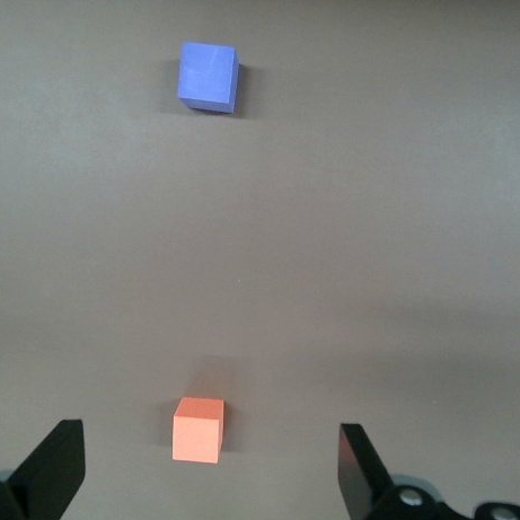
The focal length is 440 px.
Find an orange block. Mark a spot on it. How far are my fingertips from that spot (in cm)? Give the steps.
Where the fingertips would meet: pixel (215, 431), depth ~ 16.4 cm
Orange block: pixel (197, 428), depth ~ 57.3 cm
Ahead = object depth - fingertip depth = 57.3 - 16.4 = 40.9 cm
Right of the fingertips ~ -5.0 cm
Down from the fingertips ~ 14.5 cm
Straight-line distance = sqrt(ahead**2 + right**2 + down**2) = sqrt(40.9**2 + (-5.0)**2 + 14.5**2) = 43.7 cm
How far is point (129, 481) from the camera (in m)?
0.658
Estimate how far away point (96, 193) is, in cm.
57.9
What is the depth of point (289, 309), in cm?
59.4
